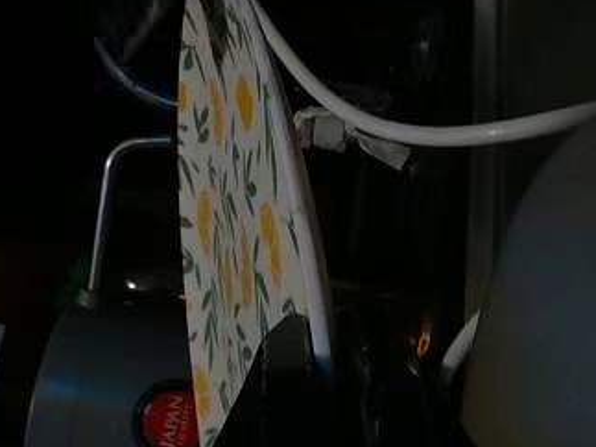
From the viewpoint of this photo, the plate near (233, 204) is 16 centimetres away.
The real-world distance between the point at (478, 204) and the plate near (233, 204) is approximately 37 centimetres.
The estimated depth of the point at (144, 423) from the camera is 42 centimetres.
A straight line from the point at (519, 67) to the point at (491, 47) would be 3 centimetres long.
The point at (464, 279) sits 49 centimetres from the camera.
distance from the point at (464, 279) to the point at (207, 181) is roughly 34 centimetres
